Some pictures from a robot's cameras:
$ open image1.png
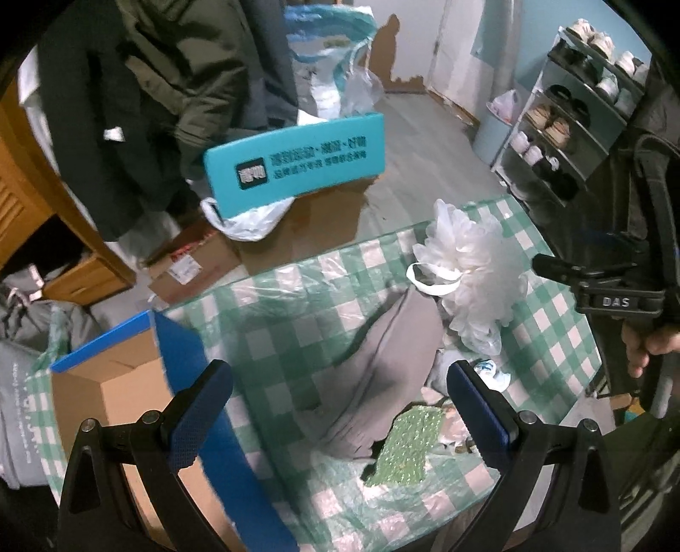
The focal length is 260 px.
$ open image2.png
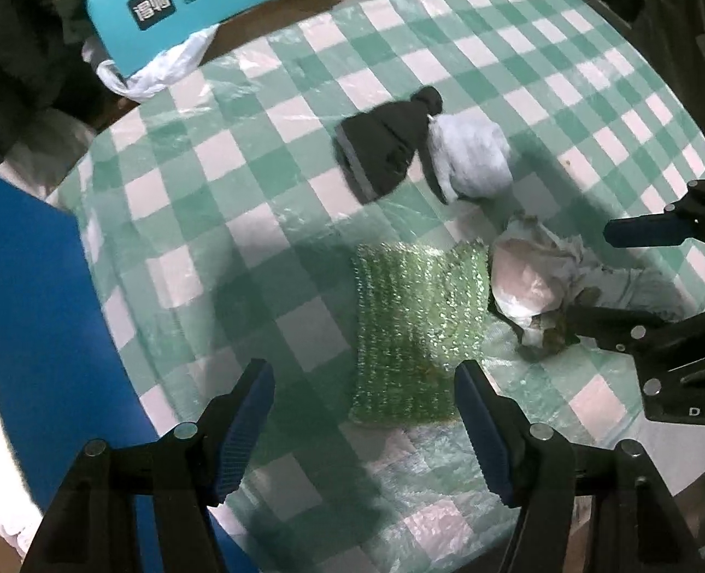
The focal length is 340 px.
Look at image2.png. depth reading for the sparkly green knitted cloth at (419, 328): 17.9 cm
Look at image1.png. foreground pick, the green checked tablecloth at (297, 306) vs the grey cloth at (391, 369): The grey cloth
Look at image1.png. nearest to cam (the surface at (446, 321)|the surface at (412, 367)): The surface at (412, 367)
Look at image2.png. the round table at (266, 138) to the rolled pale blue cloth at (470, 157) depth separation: 4.0 cm
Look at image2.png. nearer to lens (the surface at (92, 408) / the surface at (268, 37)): The surface at (92, 408)
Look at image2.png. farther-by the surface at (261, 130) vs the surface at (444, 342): 3.8 cm
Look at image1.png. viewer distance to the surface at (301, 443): 25.1 cm
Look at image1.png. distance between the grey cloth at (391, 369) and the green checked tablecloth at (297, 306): 14.0 cm
